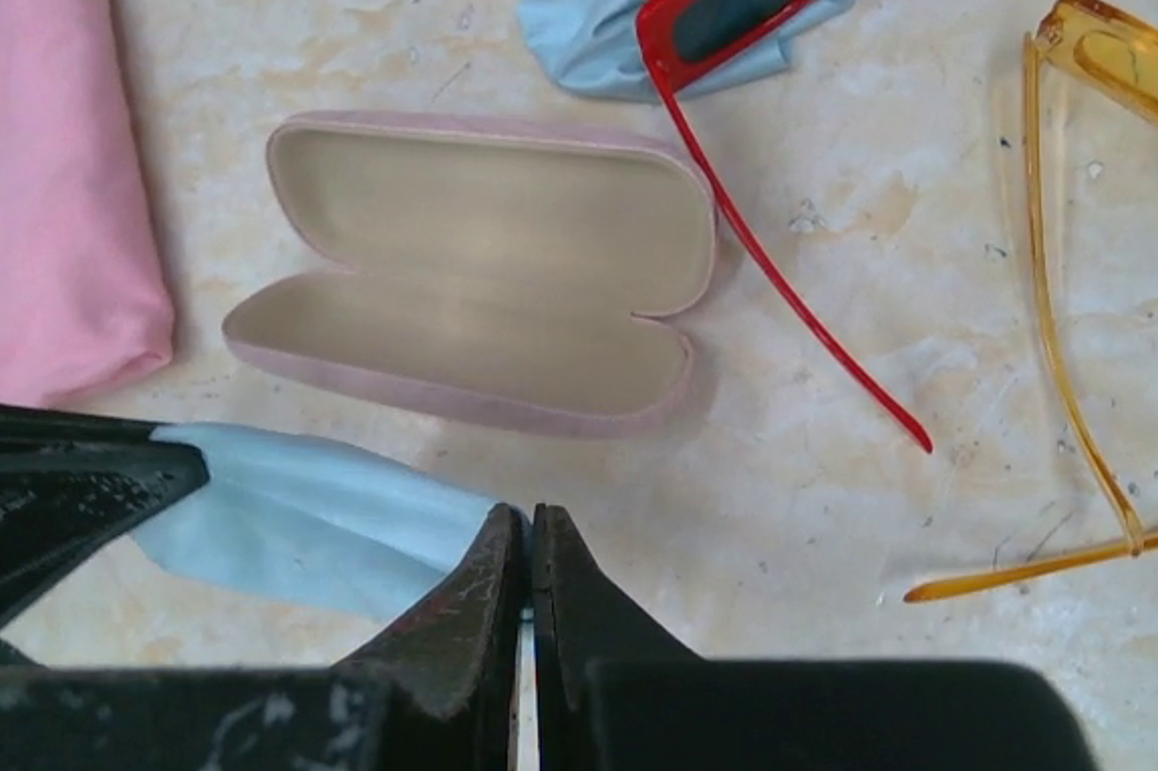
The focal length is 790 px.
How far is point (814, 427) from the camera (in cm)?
24.9
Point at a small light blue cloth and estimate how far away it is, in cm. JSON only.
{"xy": [317, 522], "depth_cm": 17.0}
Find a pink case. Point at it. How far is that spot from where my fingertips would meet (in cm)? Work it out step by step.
Where the fingertips would meet: at (535, 520), depth ≈ 14.9 cm
Pink case: at (518, 256), depth ≈ 28.7 cm
Ahead = object depth − fingertip depth = 28.7 − 14.9 = 13.8 cm
Right of the fingertips ≈ -1.0 cm
Down from the fingertips ≈ -7.7 cm
Total distance = √(ahead² + right² + down²) = √(13.8² + (-1.0)² + (-7.7)²) = 15.8 cm
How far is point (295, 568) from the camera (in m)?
0.175
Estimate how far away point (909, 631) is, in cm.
23.4
